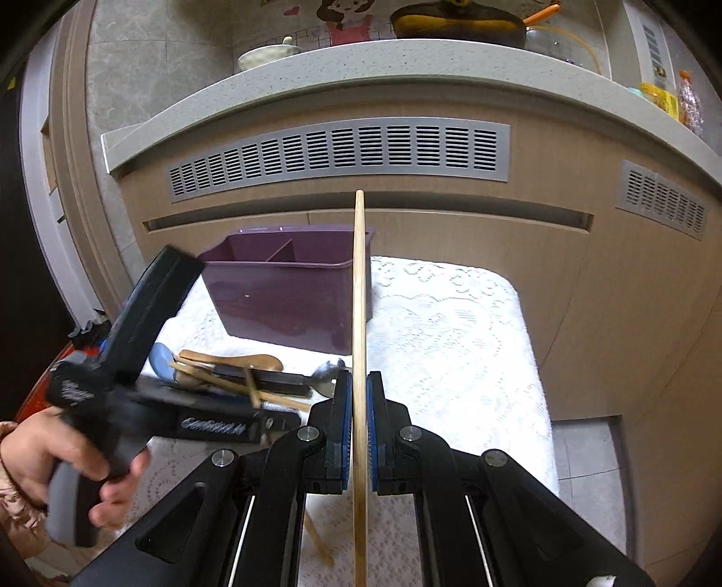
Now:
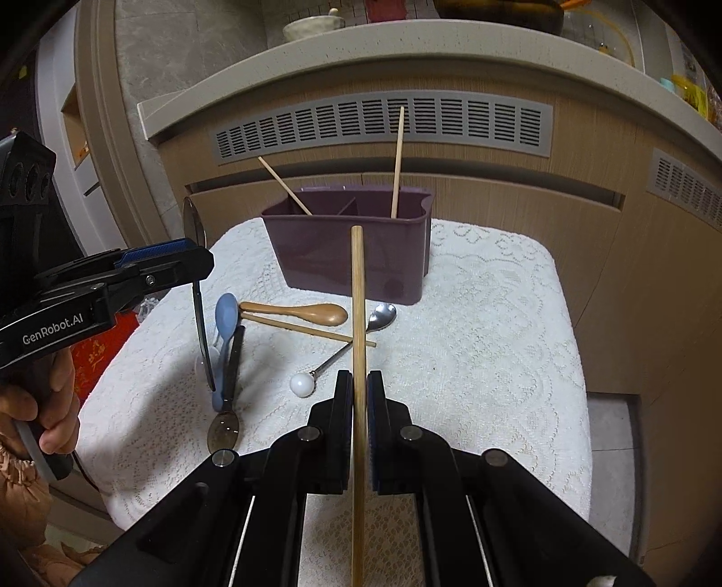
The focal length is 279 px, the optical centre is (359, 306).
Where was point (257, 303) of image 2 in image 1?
[196, 351]
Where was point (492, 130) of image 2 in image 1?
[443, 156]
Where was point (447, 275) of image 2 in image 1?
[394, 319]
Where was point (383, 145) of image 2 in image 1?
[328, 180]
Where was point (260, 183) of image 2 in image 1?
[211, 222]
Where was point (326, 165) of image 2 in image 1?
[274, 203]
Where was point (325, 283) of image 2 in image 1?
[264, 331]
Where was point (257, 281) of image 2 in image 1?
[200, 327]
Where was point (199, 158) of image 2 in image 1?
[155, 195]
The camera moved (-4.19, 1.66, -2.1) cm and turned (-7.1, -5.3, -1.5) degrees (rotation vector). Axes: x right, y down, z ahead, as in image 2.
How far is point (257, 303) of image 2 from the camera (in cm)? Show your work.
In image 1: (196, 351)
Lens distortion: too large to triangulate
Depth by eye ≈ 35.6 cm
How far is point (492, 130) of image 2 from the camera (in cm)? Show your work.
In image 1: (443, 156)
Lens distortion: too large to triangulate
Depth by eye ≈ 30.0 cm
